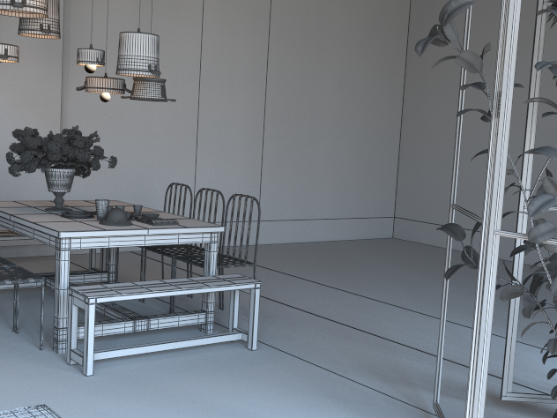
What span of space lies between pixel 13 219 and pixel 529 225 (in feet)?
21.9

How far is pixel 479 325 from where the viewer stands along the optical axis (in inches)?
131

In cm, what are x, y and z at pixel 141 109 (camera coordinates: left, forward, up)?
(157, 901, 114)

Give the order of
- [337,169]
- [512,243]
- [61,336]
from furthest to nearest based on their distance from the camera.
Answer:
[337,169]
[512,243]
[61,336]

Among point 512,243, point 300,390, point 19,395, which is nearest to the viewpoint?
point 19,395

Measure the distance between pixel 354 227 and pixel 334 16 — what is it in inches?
117

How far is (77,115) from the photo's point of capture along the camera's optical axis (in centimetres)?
856

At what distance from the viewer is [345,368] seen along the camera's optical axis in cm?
504

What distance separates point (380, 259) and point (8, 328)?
16.9 feet

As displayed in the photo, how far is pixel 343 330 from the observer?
6016mm

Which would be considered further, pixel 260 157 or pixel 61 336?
pixel 260 157

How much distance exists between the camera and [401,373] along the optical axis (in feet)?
16.4

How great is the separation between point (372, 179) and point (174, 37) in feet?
12.3

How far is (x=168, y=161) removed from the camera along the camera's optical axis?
9.31 meters

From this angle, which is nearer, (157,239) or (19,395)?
(19,395)

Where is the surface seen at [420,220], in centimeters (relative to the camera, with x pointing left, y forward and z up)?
(-207, 1133, -17)

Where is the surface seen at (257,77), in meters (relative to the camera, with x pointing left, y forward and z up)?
(0.26, 9.94, 1.67)

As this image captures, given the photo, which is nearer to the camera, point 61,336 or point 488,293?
point 488,293

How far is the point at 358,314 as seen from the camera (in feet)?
21.6

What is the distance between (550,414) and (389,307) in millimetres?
2629

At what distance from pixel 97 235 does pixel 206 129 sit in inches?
185

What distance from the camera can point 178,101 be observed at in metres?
9.29

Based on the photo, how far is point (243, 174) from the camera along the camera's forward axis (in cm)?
998
